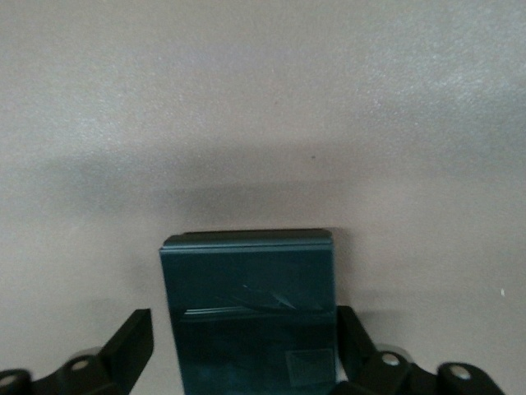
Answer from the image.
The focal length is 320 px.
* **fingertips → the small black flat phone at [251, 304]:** 4 cm
